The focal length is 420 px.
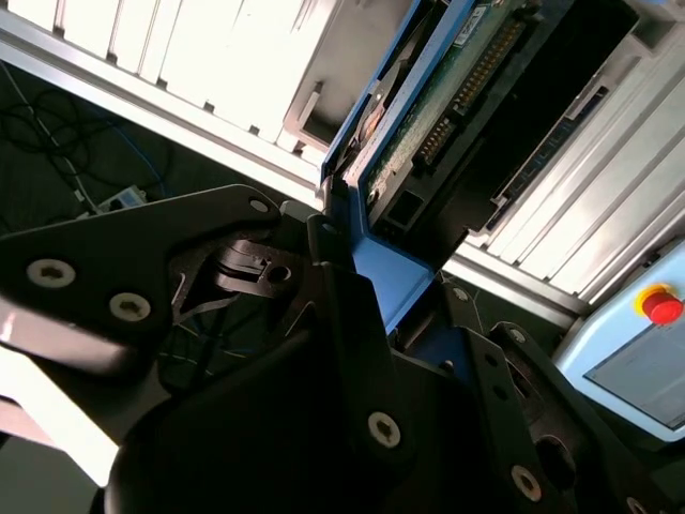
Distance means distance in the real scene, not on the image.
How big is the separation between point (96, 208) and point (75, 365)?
4.656 feet

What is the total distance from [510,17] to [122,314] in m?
0.11

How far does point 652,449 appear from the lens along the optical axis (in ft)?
6.20

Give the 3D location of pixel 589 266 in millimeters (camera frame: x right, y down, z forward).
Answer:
(249, 11, 422)

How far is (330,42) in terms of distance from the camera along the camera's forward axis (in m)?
0.32

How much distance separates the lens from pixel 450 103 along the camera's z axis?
4.52 inches

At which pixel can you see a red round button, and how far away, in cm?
[664,306], 38.0 cm

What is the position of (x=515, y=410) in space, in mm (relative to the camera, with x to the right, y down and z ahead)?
(35, 31, 85)

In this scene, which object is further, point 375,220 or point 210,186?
point 210,186

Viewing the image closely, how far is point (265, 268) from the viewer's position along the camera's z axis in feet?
0.37

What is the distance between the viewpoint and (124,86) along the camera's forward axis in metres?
0.34

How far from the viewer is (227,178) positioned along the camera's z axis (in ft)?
4.12

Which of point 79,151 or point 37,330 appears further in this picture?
point 79,151

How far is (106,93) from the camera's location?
33.7 centimetres

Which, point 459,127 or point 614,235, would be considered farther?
point 614,235

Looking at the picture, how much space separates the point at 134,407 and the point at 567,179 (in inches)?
15.76

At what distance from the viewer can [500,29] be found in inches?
4.19

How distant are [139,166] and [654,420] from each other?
129.5 cm
